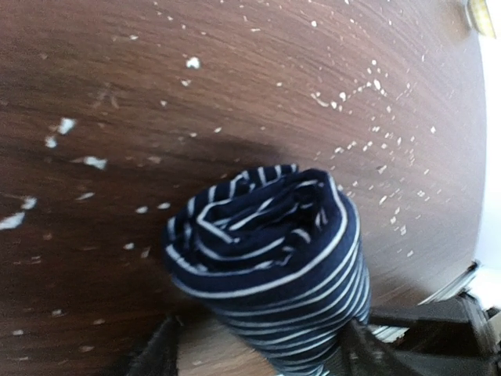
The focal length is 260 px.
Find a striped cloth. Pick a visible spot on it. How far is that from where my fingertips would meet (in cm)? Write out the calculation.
Where the fingertips would meet: at (260, 329), depth ~ 9.3 cm
Striped cloth: at (263, 247), depth ~ 7.3 cm
Forward = object depth - fingertip depth = 7.3 - 9.3 = -2.0 cm
Right of the fingertips ~ 0.1 cm
Down from the fingertips ~ -3.8 cm
Total distance = sqrt(forward**2 + right**2 + down**2) = sqrt((-2.0)**2 + 0.1**2 + (-3.8)**2) = 4.3 cm
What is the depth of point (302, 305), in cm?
6.9
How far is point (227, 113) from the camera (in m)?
0.098
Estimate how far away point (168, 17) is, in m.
0.079
